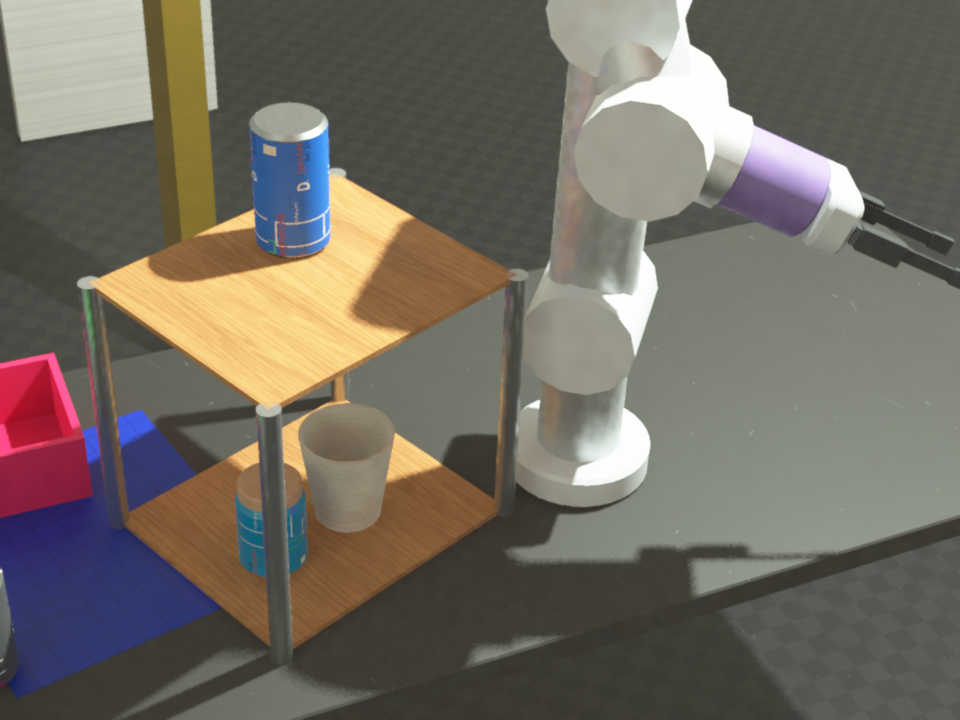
[request] Give me the range from the camera to the cup seen at (351,483). (in cm)
[reply] 150 centimeters
[request] Give me the range from the camera to pixel (784,413). (in cm)
[reply] 173 centimeters
[request] Give me the range from the camera to pixel (17,475). (in cm)
[reply] 153 centimeters
